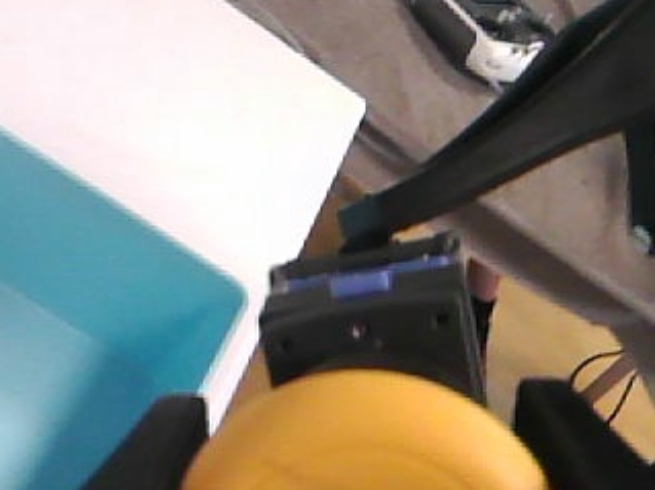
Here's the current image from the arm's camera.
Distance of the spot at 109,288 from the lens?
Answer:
61.5 centimetres.
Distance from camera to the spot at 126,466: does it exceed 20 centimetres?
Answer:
no
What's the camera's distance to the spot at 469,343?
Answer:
About 14.6 centimetres.
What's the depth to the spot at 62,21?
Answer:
Around 78.7 centimetres.
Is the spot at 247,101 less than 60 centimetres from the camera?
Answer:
no
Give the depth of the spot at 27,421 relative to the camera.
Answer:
Its depth is about 58.1 centimetres.
